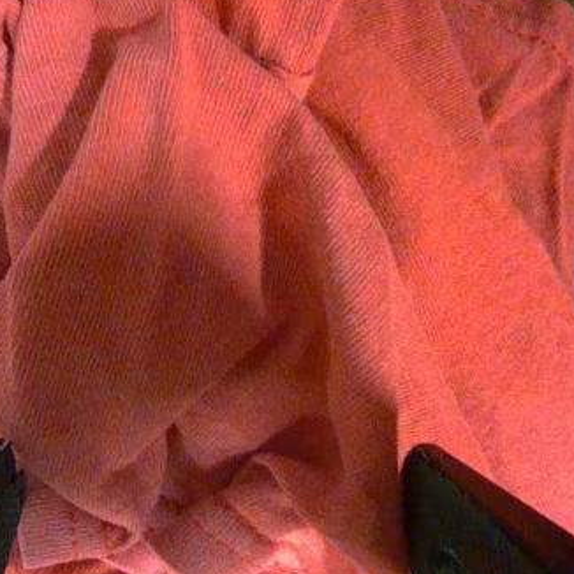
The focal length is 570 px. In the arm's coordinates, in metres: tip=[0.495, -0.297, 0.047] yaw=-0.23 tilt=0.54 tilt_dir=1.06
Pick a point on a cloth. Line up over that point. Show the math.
Cloth: at (125, 205)
Where the gripper would land: (199, 459)
Error right in the picture ≈ -0.014 m
Error up in the picture ≈ 0.043 m
Picture right, in the arm's axes = (cos(yaw), sin(yaw)) = (cos(-0.23), sin(-0.23)) = (0.974, -0.228)
Picture up, in the arm's axes = (-sin(yaw), cos(yaw)) = (0.228, 0.974)
Move = error right · picture right + error up · picture up = -0.014 · (0.974, -0.228) + 0.043 · (0.228, 0.974) = (-0.004, 0.045) m
New position = tip + move = (0.495, -0.297) + (-0.004, 0.045) = (0.491, -0.252) m
Length of the move = √((-0.004)² + 0.045²) = 0.045 m
Lined up already (within 0.02 m)? 0.045 ≥ 0.02, so no
